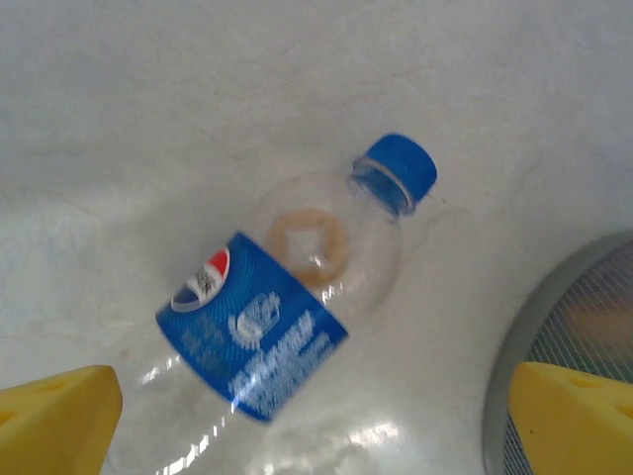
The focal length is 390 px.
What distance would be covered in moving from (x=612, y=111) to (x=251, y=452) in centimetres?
26.0

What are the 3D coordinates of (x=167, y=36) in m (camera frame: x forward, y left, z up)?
(0.162, 0.060, 0.085)

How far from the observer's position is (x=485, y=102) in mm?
195

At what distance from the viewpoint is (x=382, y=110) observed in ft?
0.60

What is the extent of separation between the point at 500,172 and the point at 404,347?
102 millimetres

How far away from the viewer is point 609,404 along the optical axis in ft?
0.23

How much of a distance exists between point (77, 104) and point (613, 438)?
0.19m

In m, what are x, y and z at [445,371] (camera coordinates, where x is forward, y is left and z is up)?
(0.197, -0.069, -0.068)

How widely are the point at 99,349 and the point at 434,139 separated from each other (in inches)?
7.07

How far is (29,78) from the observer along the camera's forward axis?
0.497 ft

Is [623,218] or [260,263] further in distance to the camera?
[623,218]

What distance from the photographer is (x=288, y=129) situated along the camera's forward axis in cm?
17.4

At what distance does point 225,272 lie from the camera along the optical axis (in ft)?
0.42

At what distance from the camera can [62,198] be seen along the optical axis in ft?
0.51

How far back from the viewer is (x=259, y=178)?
6.80 inches

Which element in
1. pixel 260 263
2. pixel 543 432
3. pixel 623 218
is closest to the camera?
pixel 543 432
